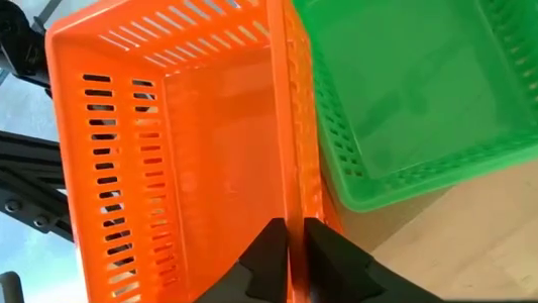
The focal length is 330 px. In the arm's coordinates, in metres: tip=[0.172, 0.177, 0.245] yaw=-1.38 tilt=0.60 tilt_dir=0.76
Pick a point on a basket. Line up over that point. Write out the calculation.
Basket: pixel (180, 75)
Where the gripper would land: (355, 228)
Error right in the picture ≈ -0.082 m
Error up in the picture ≈ 0.093 m
Picture right, in the arm's axes = (cos(yaw), sin(yaw)) = (cos(-1.38), sin(-1.38)) = (0.190, -0.982)
Picture up, in the arm's axes = (-sin(yaw), cos(yaw)) = (0.982, 0.190)
Move = error right × picture right + error up × picture up = -0.082 × (0.190, -0.982) + 0.093 × (0.982, 0.190) = (0.076, 0.098) m
New position = tip + move = (0.172, 0.177) + (0.076, 0.098) = (0.248, 0.275) m
Length of the move = √(0.076² + 0.098²) = 0.124 m
Lined up already (within 0.02 m)? 0.124 ≥ 0.02, so no
